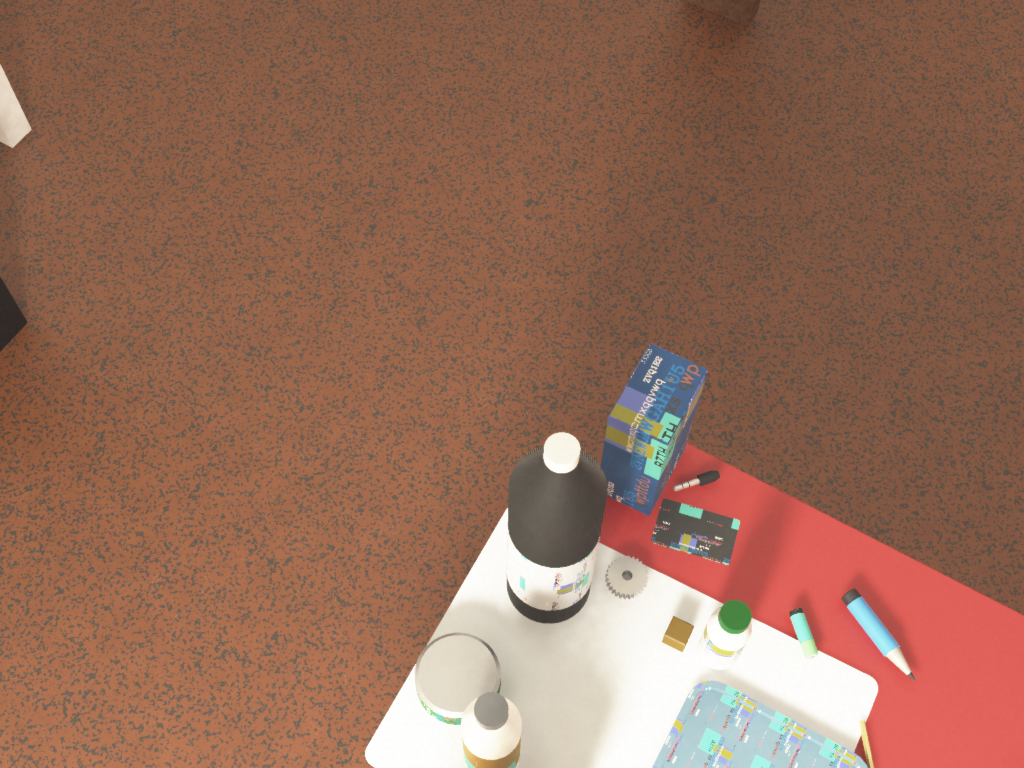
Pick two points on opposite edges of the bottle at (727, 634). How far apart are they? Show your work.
Actual size ~ 4.0 cm
Opposite edges: (707, 624), (745, 644)
Size in the image = sqrt((745 - 707)**2 + (644 - 624)**2) = 43 px
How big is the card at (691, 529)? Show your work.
Actual size ~ 8.5 cm
Opposite edges: (657, 520), (734, 542)
Size in the image = sqrt((734 - 657)**2 + (542 - 520)**2) = 80 px
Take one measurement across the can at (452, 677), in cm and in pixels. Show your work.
Actual size ~ 8.6 cm
Opposite edges: (421, 703), (490, 647)
Size in the image = sqrt((490 - 421)**2 + (703 - 647)**2) = 89 px
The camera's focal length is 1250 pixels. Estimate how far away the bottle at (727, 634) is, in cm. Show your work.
Depth = focal length * actual size / size in the image = 1250 * 4.0 / 43 = 116.3 cm
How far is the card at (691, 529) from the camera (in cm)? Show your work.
Depth = focal length * actual size / size in the image = 1250 * 8.5 / 80 = 132.8 cm
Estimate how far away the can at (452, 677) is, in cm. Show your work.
Depth = focal length * actual size / size in the image = 1250 * 8.6 / 89 = 120.8 cm
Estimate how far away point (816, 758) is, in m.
1.215
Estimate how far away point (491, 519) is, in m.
2.083
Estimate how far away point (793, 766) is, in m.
1.211
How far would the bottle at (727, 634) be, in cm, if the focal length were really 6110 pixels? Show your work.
Depth = focal length * actual size / size in the image = 6110 * 4.0 / 43 = 568.4 cm
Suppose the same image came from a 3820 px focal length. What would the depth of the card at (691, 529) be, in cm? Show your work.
Depth = focal length * actual size / size in the image = 3820 * 8.5 / 80 = 405.9 cm
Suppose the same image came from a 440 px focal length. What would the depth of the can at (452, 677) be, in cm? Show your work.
Depth = focal length * actual size / size in the image = 440 * 8.6 / 89 = 42.5 cm
